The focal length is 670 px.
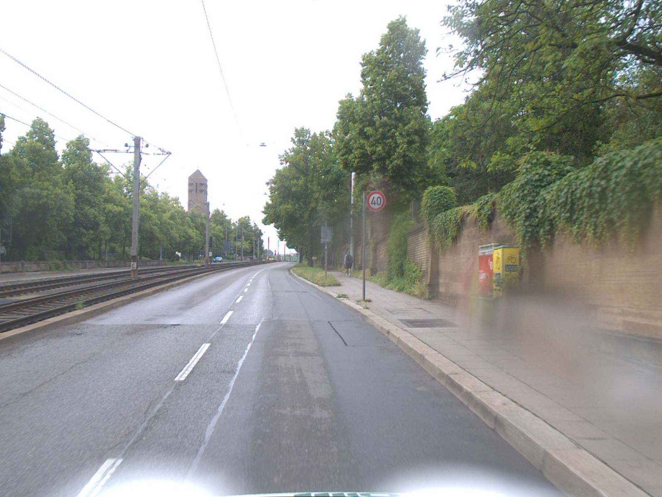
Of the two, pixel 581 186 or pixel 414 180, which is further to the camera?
pixel 414 180

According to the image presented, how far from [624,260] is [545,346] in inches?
63.8

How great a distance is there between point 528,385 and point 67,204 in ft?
195

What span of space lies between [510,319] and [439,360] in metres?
4.14

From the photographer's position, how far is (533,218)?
11.5m

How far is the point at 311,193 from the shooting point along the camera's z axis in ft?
258

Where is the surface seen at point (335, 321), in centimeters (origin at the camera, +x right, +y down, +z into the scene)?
(10, 149, 1435)

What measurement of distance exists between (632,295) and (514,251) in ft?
12.7

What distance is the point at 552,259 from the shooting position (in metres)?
11.3

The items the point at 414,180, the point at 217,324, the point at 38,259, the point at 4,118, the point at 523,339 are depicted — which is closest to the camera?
the point at 523,339

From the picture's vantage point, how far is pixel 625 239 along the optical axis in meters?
8.72

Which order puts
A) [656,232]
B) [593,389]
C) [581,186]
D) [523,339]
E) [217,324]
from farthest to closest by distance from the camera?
[217,324] → [523,339] → [581,186] → [656,232] → [593,389]

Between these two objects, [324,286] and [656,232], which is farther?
[324,286]

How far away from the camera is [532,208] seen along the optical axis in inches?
451

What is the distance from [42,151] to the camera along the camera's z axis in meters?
56.9

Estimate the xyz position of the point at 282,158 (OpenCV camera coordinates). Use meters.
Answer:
(-5.80, -10.29, 79.45)

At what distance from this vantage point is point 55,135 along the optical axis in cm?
5875

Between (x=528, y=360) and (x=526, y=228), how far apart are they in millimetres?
3601

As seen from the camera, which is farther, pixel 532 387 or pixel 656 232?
pixel 656 232

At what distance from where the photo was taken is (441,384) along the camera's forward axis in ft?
25.0

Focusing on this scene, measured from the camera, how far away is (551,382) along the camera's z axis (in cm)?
696

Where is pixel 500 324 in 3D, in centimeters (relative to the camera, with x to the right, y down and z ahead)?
(314, 134, 1246)

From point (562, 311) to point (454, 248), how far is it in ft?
25.6
